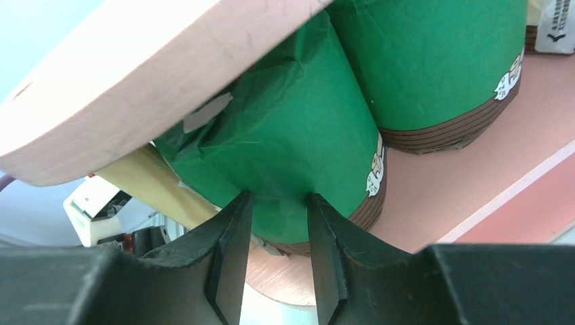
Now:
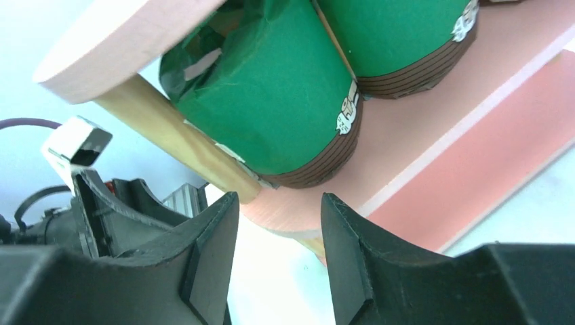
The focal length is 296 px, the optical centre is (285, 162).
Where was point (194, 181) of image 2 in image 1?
hidden
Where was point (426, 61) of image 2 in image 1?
[466, 121]
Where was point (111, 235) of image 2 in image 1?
hidden
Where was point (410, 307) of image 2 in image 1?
on the gripper
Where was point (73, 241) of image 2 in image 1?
hidden
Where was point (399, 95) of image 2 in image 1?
[427, 152]
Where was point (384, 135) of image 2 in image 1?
[406, 199]
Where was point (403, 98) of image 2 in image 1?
[431, 154]
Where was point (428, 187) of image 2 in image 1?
hidden
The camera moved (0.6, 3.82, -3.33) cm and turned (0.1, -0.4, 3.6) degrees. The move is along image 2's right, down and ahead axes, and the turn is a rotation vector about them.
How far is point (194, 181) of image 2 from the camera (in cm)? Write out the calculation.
In image 1: hidden, so can't triangulate
Estimated depth: about 68.4 cm
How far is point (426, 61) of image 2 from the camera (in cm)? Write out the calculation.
In image 1: (466, 121)
Lens distortion: small
With the camera's turn undone = (466, 121) rotated by (-0.1, 0.4, -3.6) degrees = (466, 110)
Parallax in y = 110 - 61 = 49 px
Pixels from centre = 110 - 162 = -52 px
Depth = (focal length * move down - pixels from centre * move ahead) / parallax = (296 * 3.82 - (-52) * (-3.33)) / 49 = (1130.72 - 173.16) / 49 = 957.56 / 49 = 19.5 cm
